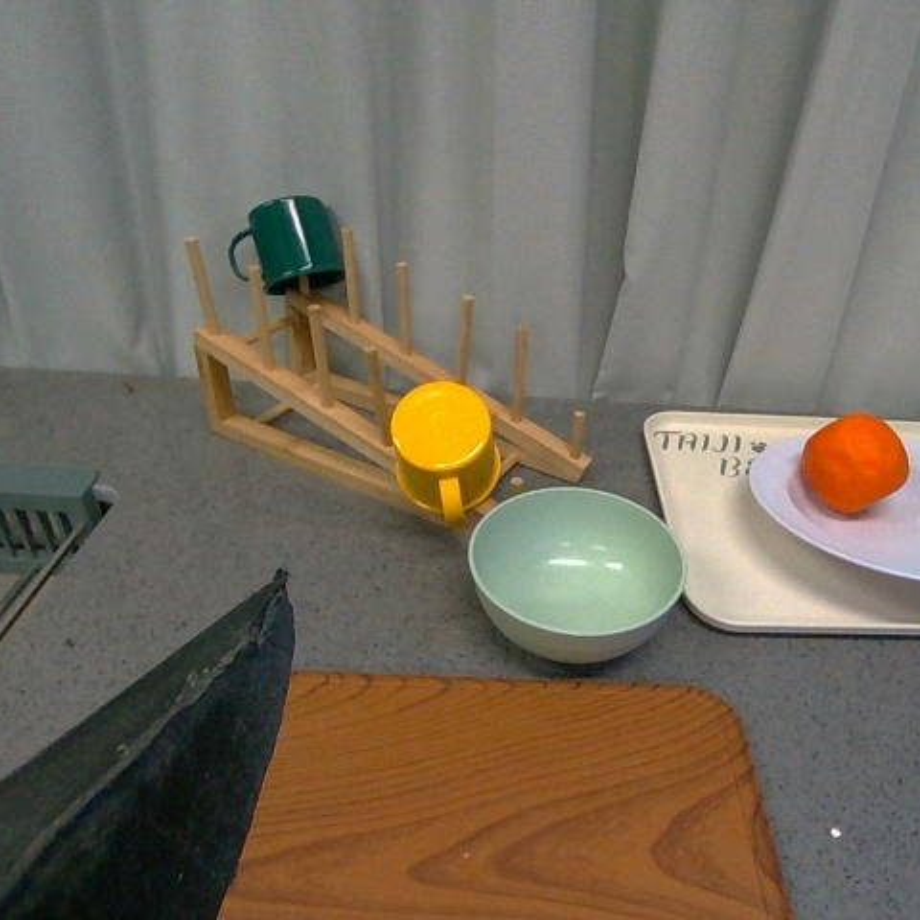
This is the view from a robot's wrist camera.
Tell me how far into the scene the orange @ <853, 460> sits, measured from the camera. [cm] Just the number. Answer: 57
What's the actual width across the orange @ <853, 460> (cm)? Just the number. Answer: 7
